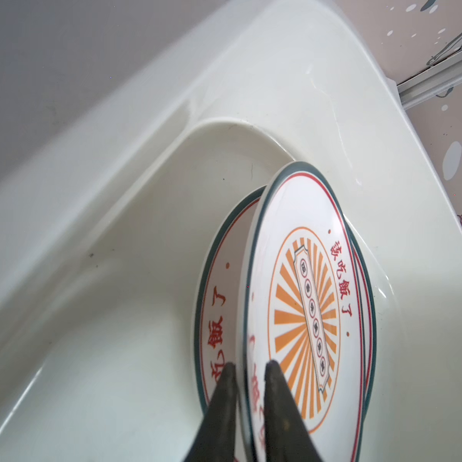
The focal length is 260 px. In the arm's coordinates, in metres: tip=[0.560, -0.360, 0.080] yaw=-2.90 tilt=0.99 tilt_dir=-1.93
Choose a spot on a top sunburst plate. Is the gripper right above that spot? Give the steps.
Top sunburst plate: at (307, 320)
Spot straight below the gripper: (248, 375)
Offset right in the picture: about 0.070 m
Offset up in the picture: about 0.016 m
Picture right, in the arm's axes = (cos(yaw), sin(yaw)) = (cos(-2.90), sin(-2.90)) = (-0.971, -0.239)
Picture up, in the arm's axes = (-sin(yaw), cos(yaw)) = (0.239, -0.971)
Move = offset right * picture right + offset up * picture up = 0.070 * (-0.971, -0.239) + 0.016 * (0.239, -0.971) = (-0.064, -0.032) m
New position = tip + move = (0.560, -0.360) + (-0.064, -0.032) = (0.496, -0.392) m
Length of the move = sqrt((-0.064)^2 + (-0.032)^2) = 0.072 m
Lined up (within 0.02 m)? 0.072 >= 0.02, so no
